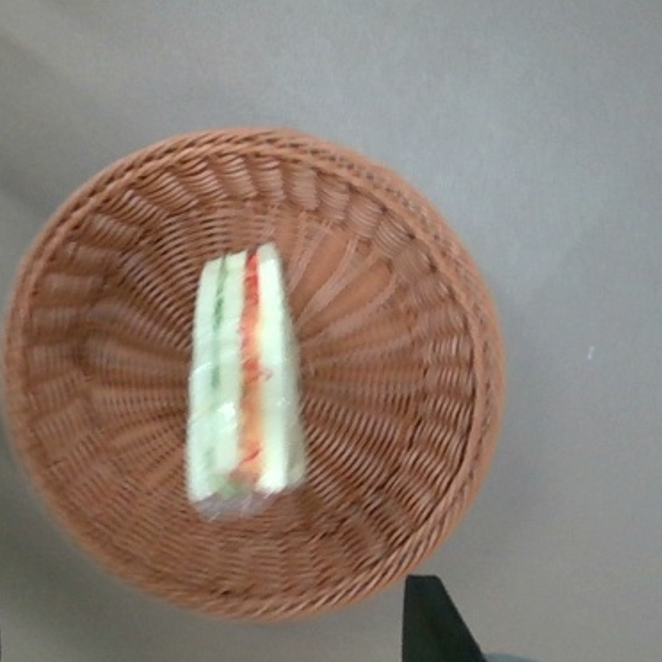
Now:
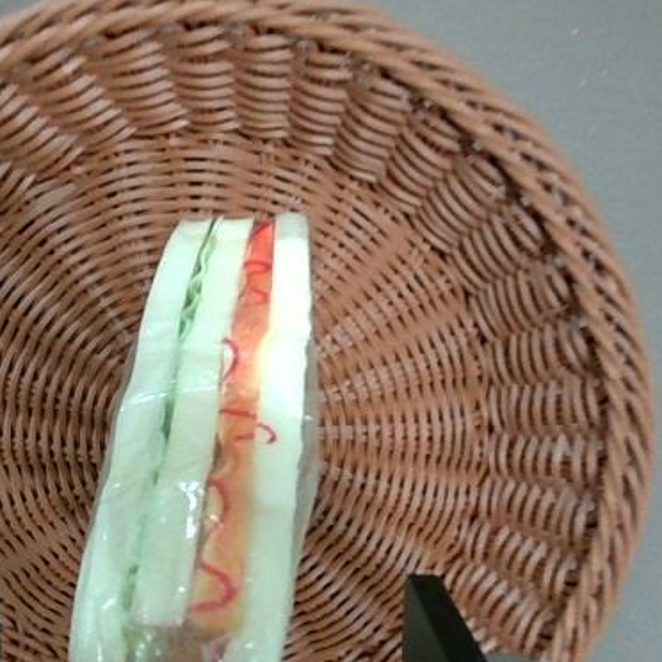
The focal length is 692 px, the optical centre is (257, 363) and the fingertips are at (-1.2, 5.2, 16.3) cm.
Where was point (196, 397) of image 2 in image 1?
[228, 363]
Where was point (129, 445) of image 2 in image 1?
[198, 395]
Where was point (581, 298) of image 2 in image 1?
[456, 296]
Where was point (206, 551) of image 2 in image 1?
[243, 436]
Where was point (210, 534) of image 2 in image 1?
[244, 428]
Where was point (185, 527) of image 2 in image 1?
[231, 427]
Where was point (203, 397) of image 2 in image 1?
[231, 362]
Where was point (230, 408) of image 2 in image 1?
[245, 365]
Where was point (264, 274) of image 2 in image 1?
[254, 286]
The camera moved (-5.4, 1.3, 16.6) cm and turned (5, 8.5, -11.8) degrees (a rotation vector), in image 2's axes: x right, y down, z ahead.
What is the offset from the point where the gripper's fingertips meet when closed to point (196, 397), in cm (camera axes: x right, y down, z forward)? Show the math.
Same point in image 1: (228, 363)
Lens distortion: small
Without the rotation = (228, 363) rotated by (-5, -8.5, 11.8) degrees = (118, 407)
Shift in x = 118 - 196 = -78 px
Pixels from centre = 118 - 257 = -139 px
Depth = (focal length · move right - pixels from centre · move ahead) / shift = (692 · (-5.4) - (-139) · 16.6) / (-78) = (-3736.8 - (-2307.4)) / (-78) = -1429.4 / (-78) = 18.3 cm
Right of the camera = (x - centre x) · depth / focal length = (196 - 257) · 18.3 / 692 = -1.6 cm
Down from the camera = (y - centre y) · depth / focal length = (397 - 363) · 18.3 / 692 = 0.9 cm
From the fingertips = (right, down, depth) - fingertips = (-1.6, 0.9, 18.3) - (-1.2, 5.2, 16.3) = (-0.4, -4.3, 2.0) cm
Would closing now pinch that exact spot? no
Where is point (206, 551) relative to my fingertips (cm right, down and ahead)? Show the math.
Same point in image 1: (243, 436)
Lens distortion: small
Without the rotation = (243, 436) rotated by (-5, -8.5, 11.8) degrees = (118, 484)
Shift in x = 118 - 206 = -88 px
Pixels from centre = 118 - 257 = -139 px
Depth = (focal length · move right - pixels from centre · move ahead) / shift = (692 · (-5.4) - (-139) · 16.6) / (-88) = (-3736.8 - (-2307.4)) / (-88) = -1429.4 / (-88) = 16.2 cm
Right of the camera = (x - centre x) · depth / focal length = (206 - 257) · 16.2 / 692 = -1.2 cm
Down from the camera = (y - centre y) · depth / focal length = (551 - 363) · 16.2 / 692 = 4.4 cm
From the fingertips = (right, down, depth) - fingertips = (-1.2, 4.4, 16.2) - (-1.2, 5.2, 16.3) = (0.0, -0.8, -0.1) cm
Would closing now pinch that exact spot? yes
